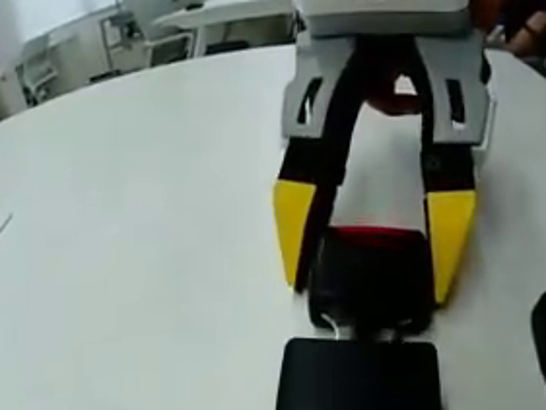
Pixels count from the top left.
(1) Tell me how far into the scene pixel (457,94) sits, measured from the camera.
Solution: approx. 0.172 m
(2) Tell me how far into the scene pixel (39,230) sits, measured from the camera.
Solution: approx. 0.287 m
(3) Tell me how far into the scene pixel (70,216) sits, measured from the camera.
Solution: approx. 0.291 m
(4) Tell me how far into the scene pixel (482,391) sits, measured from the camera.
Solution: approx. 0.128 m
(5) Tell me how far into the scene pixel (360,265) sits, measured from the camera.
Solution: approx. 0.161 m
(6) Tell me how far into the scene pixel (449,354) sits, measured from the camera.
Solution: approx. 0.145 m
